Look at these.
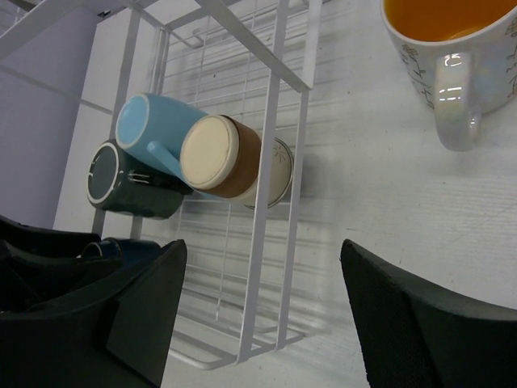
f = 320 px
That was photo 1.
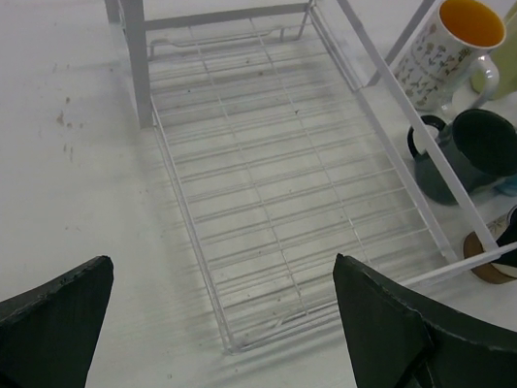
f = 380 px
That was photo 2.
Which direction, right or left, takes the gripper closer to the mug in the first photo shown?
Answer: left
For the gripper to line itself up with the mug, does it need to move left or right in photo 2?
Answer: right
